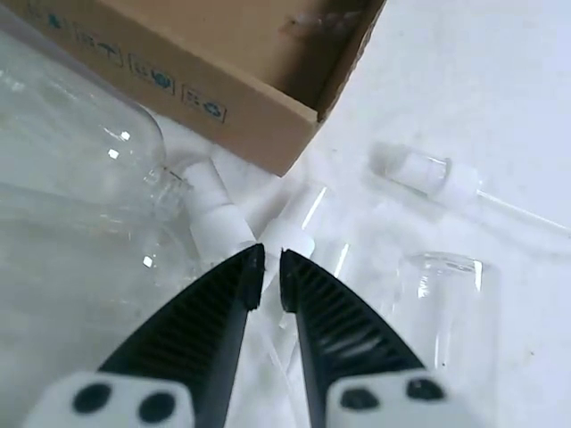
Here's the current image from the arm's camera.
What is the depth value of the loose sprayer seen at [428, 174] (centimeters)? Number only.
18.9
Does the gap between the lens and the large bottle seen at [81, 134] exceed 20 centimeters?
Nope.
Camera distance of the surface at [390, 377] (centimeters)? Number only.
8.0
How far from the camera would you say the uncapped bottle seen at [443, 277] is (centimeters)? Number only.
18.9
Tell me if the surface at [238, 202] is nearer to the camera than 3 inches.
Nope.
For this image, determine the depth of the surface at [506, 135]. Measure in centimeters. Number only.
22.7
